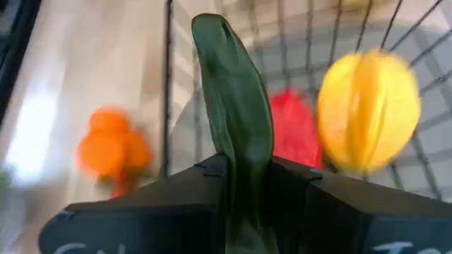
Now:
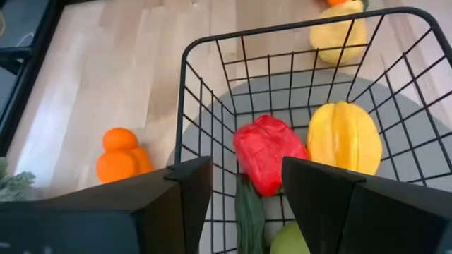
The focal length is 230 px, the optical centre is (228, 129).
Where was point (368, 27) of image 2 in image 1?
out of view
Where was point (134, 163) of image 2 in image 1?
[125, 149]
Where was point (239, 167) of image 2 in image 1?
hidden
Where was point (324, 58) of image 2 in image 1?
[350, 2]
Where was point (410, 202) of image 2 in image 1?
on the gripper
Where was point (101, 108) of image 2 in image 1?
[90, 91]
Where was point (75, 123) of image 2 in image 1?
[63, 111]
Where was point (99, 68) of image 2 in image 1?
[85, 48]
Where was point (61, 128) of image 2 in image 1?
[50, 118]
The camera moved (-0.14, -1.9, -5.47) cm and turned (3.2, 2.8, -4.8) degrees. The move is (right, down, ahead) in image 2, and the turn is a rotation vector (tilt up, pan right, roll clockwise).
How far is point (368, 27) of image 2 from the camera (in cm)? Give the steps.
Same point in image 1: out of view, so can't triangulate
Depth ≈ 35.2 cm
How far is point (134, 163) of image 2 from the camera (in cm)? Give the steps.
Same point in image 1: (125, 149)
Lens distortion: small
Without the rotation = (125, 149) rotated by (-3.2, -2.8, 4.8) degrees = (109, 153)
Disparity in x = 109 - 134 = -25 px
Pixels from centre = 109 - 228 = -119 px
Depth = (focal length * move right - pixels from centre * move ahead) / disparity = (230 * (-0.14) - (-119) * (-5.47)) / (-25) = (-32.2 - 650.93) / (-25) = -683.13 / (-25) = 27.3 cm
